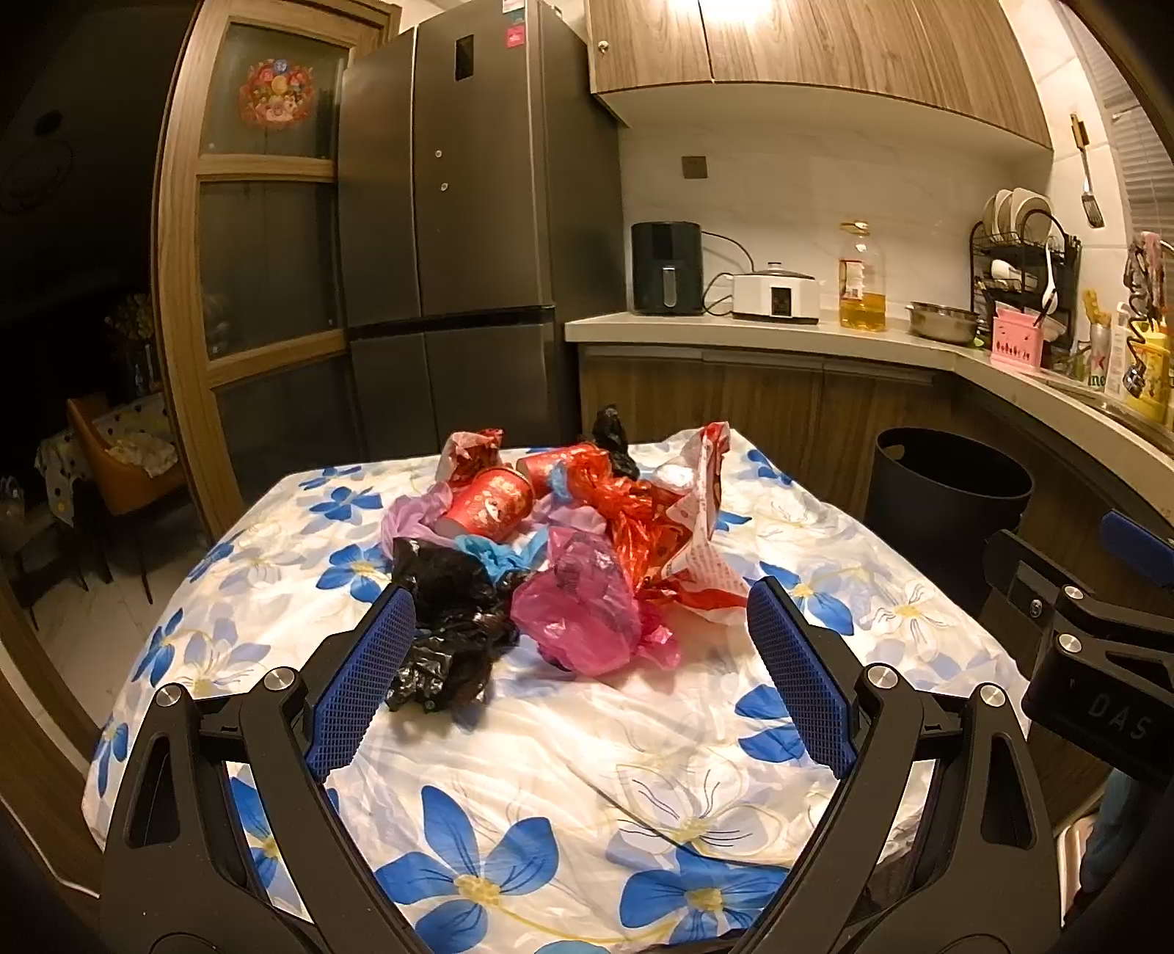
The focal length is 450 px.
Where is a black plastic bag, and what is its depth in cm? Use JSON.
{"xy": [467, 627], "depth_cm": 26.5}
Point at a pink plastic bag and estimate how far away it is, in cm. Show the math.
Pixel: (577, 607)
Opposite edges: (540, 647), (629, 585)
Apparent span = √((629 − 540)² + (647 − 585)²) = 108 px
Physical span ≈ 6.6 cm
Distance = focal length × physical span ÷ apparent span = 450 × 6.6 ÷ 108 = 27.5 cm
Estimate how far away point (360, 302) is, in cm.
116.4
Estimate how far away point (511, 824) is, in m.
0.17
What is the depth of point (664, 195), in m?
1.36
